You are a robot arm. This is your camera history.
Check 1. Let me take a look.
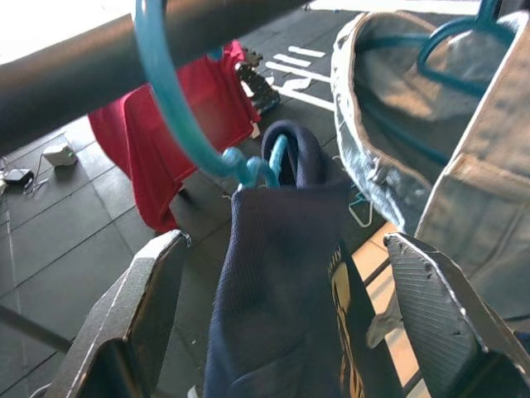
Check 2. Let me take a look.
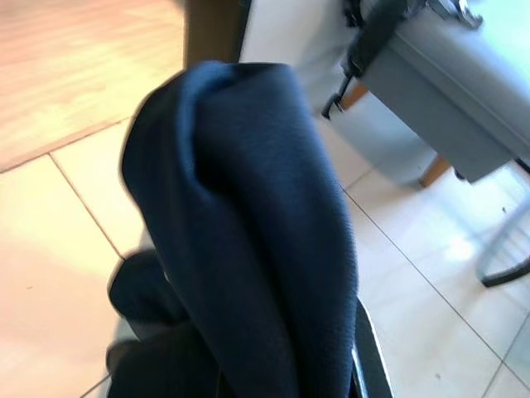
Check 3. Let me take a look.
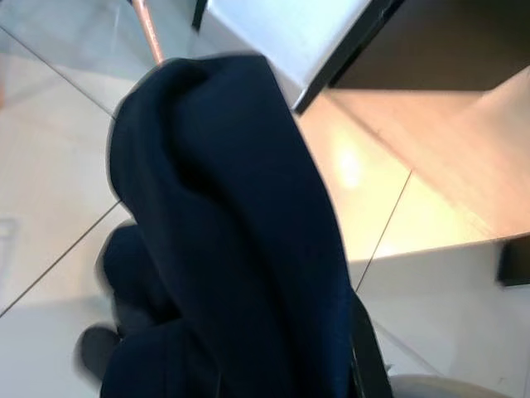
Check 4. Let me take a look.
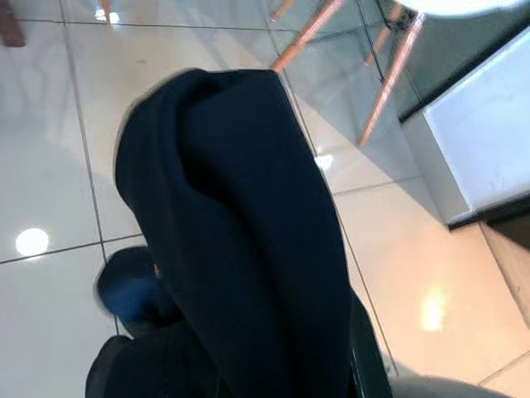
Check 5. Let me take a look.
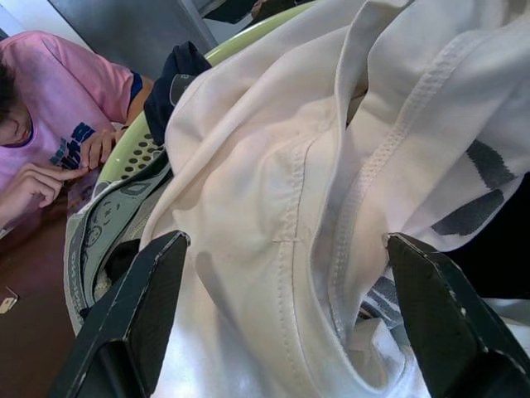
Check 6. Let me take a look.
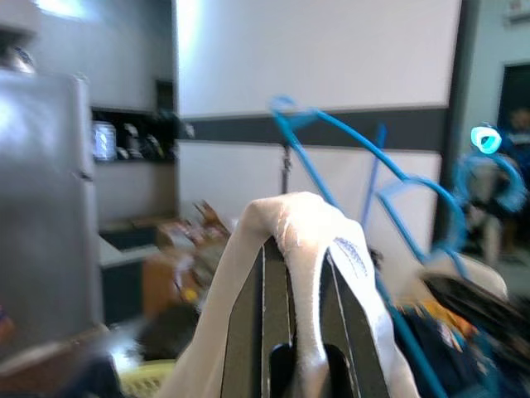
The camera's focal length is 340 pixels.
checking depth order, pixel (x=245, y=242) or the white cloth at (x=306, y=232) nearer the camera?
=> It's the white cloth at (x=306, y=232).
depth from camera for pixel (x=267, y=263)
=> It's roughly 3.4 in from the lens.
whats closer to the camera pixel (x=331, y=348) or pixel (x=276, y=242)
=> That would be pixel (x=331, y=348).
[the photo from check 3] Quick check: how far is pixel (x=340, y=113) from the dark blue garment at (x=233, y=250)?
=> About 43.0 in, straight-line.
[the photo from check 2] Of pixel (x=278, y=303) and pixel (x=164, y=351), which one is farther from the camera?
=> Pixel (x=164, y=351) sits farther back.
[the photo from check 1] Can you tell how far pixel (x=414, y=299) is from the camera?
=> The camera is 3.6 in from pixel (x=414, y=299).
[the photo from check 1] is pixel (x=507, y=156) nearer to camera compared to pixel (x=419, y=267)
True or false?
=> false
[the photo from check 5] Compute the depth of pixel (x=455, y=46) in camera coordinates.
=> I'd say 3.7 in.
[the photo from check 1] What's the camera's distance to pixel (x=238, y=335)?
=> About 4.9 in.
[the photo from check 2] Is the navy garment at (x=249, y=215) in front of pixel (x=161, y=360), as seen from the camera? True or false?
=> true
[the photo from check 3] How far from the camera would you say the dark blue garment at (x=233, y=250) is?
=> It's 2.8 in away.
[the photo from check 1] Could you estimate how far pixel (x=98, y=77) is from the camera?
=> The depth is 3.9 in.
